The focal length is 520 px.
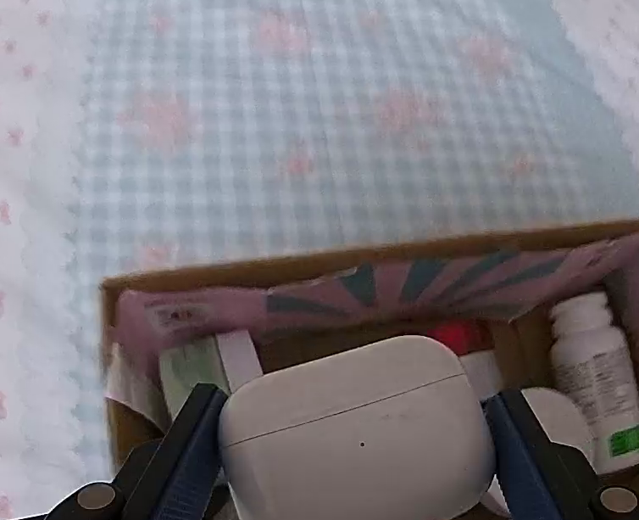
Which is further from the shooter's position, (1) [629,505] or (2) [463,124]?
(2) [463,124]

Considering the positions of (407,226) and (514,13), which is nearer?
(407,226)

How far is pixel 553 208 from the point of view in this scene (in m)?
0.34

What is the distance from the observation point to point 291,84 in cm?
34.8

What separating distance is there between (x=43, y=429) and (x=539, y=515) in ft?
0.83

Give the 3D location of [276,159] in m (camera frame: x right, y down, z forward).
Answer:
(-0.027, -0.063, 0.323)

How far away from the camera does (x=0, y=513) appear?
0.22 metres

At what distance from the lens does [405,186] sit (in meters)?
0.33

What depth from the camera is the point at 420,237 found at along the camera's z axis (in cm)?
31.6

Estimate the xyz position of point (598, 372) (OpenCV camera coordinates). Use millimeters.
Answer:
(158, 64, 260)

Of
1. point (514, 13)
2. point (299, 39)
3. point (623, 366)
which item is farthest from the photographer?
point (514, 13)

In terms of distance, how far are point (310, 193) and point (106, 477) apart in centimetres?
20.2

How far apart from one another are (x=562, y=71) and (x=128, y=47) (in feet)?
1.18

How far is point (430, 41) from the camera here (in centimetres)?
38.7

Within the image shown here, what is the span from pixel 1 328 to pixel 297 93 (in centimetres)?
24.2

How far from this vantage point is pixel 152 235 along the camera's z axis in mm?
292

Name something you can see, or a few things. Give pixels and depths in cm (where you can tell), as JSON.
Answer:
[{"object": "white bottle", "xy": [600, 378], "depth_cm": 25.8}, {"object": "bed", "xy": [274, 26], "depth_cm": 36.9}, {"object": "pale green carton", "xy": [189, 369]}, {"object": "pink patterned carton", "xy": [402, 288], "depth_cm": 22.9}]

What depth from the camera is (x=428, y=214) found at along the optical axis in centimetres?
32.3
